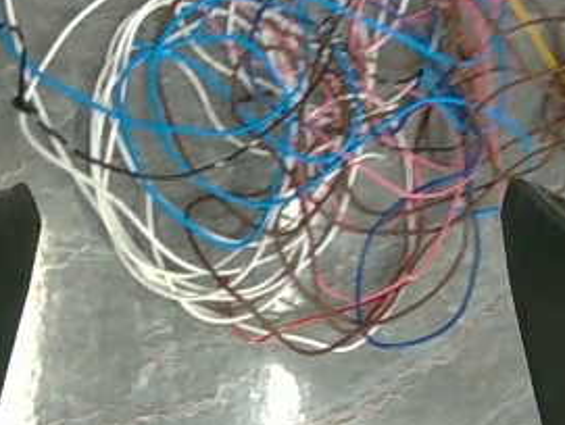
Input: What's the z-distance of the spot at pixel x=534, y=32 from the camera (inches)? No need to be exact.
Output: 16
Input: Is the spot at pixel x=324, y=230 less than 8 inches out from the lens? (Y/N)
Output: N.
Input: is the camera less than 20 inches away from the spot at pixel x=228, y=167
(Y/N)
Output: Y.
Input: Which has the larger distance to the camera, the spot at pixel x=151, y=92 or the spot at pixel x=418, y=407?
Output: spot at pixel x=418, y=407
